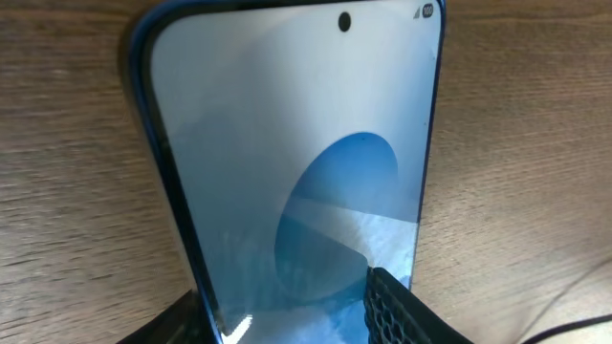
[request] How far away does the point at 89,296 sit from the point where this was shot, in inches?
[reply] about 3.3 in
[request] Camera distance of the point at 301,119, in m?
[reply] about 0.077 m
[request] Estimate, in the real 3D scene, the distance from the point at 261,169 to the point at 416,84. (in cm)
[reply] about 4.9 cm
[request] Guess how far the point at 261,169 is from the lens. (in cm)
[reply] about 7.8 cm
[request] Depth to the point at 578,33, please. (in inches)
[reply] about 4.4 in
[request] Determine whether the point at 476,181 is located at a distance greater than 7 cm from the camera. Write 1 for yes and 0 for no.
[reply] 1
